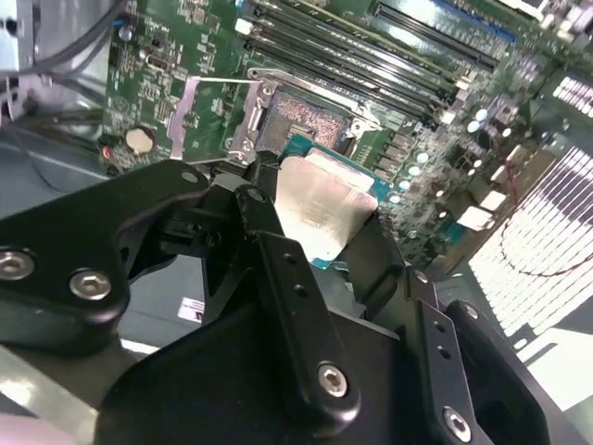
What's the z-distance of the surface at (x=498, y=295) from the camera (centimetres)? 26.0 centimetres
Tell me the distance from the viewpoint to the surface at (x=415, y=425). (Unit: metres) 0.067 metres
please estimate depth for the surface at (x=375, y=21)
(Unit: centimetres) 23.2 centimetres
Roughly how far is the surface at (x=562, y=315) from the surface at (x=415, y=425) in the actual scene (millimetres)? 188 millimetres
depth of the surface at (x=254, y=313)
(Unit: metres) 0.077 metres
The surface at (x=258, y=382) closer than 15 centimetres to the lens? yes
